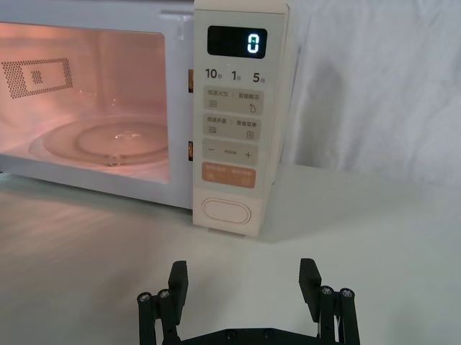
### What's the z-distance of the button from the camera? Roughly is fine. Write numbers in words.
thirty-three centimetres

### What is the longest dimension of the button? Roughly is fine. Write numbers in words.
six centimetres

